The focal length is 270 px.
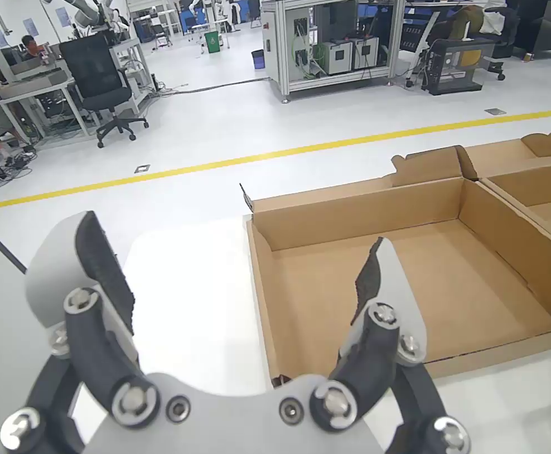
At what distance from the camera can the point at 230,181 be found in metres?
1.928

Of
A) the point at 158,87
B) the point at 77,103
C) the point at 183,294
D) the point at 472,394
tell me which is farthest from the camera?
the point at 158,87

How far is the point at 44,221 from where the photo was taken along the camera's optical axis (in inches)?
70.25

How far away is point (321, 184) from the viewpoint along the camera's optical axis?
182.2 cm

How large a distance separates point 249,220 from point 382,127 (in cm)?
231.1

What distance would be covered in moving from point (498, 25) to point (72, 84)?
14.672 ft

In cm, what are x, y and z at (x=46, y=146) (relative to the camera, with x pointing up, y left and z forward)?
(102.1, 288.4, 289.4)

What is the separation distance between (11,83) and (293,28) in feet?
11.035

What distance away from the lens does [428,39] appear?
2.769 meters

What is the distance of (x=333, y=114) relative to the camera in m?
2.593

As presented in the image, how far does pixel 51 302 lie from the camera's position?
0.076 meters

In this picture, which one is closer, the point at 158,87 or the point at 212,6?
the point at 158,87

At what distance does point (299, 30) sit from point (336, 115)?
986mm

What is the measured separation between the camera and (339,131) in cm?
234.3

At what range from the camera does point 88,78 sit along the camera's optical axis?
2.436 meters

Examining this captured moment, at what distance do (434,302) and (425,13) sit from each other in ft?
11.619

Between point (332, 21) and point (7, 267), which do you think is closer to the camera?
point (7, 267)

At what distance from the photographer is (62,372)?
68 millimetres

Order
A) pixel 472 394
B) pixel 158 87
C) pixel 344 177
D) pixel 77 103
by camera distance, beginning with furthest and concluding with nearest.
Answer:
1. pixel 158 87
2. pixel 77 103
3. pixel 344 177
4. pixel 472 394

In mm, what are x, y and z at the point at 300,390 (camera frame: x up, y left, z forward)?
(-39, -6, 65)

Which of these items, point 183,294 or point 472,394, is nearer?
point 472,394

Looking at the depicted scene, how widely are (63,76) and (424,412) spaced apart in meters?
3.954

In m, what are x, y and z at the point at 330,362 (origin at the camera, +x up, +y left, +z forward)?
(-0.141, -0.057, 0.287)
